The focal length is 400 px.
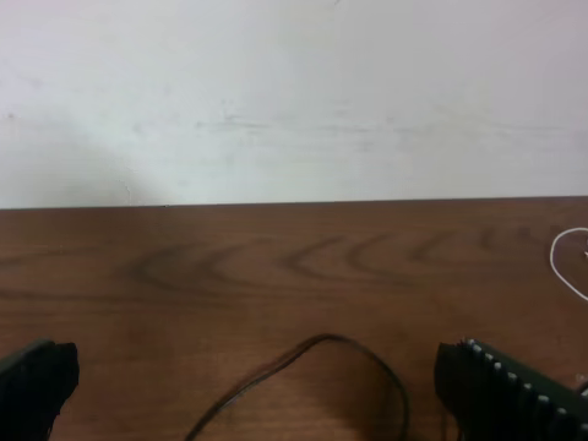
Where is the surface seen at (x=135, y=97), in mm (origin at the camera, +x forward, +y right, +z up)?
(401, -165, 128)

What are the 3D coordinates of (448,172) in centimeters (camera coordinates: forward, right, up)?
(64.3, 24.0, 7.6)

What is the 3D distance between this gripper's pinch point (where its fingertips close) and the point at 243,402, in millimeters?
359

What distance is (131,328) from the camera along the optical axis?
0.428m

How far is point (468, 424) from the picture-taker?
0.089 meters

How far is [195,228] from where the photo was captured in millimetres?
533

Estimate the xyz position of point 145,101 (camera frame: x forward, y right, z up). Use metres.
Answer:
(0.408, -0.157, 0.126)

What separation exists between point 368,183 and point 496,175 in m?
0.235

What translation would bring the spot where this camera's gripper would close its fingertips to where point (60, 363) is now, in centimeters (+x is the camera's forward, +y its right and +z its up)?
(-0.9, -4.4, 0.1)

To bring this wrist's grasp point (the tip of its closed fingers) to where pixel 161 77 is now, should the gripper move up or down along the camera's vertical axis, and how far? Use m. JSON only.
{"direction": "up", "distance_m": 0.178}

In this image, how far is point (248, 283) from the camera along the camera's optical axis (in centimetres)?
50.2

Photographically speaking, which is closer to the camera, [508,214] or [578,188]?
[508,214]

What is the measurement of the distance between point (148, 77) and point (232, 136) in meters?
0.120

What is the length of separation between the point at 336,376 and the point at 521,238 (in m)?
0.429

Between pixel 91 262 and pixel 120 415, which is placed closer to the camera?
pixel 120 415

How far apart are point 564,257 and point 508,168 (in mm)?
174

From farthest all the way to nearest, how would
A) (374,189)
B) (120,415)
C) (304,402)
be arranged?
(374,189), (304,402), (120,415)

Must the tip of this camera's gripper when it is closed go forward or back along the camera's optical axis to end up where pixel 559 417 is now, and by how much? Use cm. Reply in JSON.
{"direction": "back", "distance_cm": 2.7}

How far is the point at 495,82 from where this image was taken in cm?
51.4

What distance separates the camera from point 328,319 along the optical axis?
1.648 feet

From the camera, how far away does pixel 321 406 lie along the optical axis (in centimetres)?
43.5

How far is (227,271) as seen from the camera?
0.505 meters

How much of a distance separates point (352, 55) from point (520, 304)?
432mm

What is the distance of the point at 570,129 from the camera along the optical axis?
63.1cm

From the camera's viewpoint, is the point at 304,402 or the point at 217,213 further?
the point at 217,213

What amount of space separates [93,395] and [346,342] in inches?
11.24

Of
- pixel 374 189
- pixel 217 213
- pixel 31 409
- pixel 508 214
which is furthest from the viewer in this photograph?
pixel 508 214
